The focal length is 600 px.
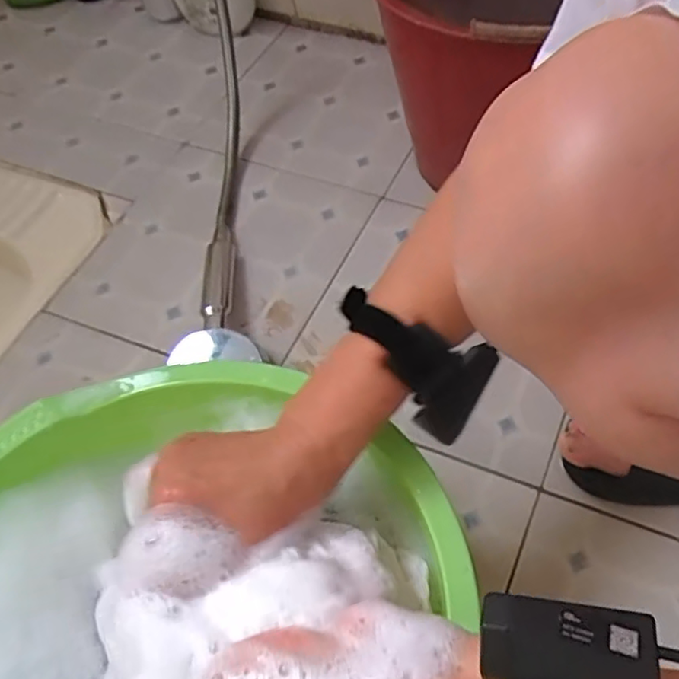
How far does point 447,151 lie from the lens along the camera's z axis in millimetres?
715

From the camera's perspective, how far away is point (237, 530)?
326mm

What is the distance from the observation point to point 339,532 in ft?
1.173

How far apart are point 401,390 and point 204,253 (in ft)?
1.507

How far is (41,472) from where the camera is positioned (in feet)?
1.528

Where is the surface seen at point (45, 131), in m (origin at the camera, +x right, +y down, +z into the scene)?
(-0.400, -0.285, 0.940)

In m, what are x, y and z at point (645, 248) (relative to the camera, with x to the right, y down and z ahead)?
(0.094, -0.028, 0.175)

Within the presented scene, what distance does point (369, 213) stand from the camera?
0.778 metres

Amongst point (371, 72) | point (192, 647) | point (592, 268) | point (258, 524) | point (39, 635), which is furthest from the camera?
point (371, 72)

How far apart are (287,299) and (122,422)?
281 millimetres

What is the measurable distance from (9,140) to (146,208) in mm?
256

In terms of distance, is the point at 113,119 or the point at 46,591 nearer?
the point at 46,591

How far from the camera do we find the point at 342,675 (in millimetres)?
265

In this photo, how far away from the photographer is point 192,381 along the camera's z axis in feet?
1.540

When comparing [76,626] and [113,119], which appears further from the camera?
[113,119]

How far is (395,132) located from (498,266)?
0.692 m

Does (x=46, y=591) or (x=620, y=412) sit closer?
(x=620, y=412)

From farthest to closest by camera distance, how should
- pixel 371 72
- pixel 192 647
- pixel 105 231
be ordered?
pixel 371 72, pixel 105 231, pixel 192 647

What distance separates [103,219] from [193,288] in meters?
0.189

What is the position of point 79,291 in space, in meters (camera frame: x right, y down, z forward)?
(-0.294, -0.052, 0.764)

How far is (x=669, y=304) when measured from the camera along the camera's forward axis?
0.186 metres

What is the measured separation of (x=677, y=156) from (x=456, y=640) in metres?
0.232

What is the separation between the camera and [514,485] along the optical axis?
1.813 ft
